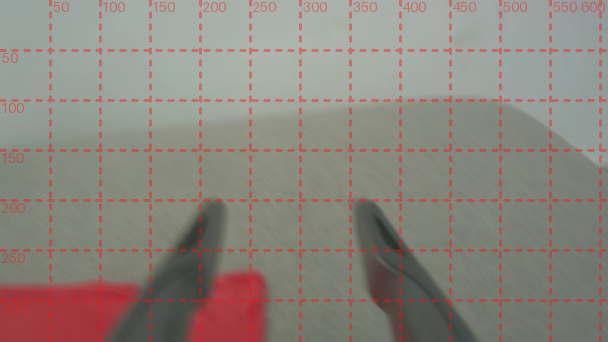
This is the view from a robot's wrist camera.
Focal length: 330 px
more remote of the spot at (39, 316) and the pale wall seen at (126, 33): pale wall seen at (126, 33)
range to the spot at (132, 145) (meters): 0.368
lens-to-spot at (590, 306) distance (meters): 0.191
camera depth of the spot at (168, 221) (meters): 0.254
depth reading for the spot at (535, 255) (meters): 0.220
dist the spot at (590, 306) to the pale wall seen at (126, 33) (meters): 0.602
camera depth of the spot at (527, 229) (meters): 0.238
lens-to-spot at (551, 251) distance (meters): 0.222
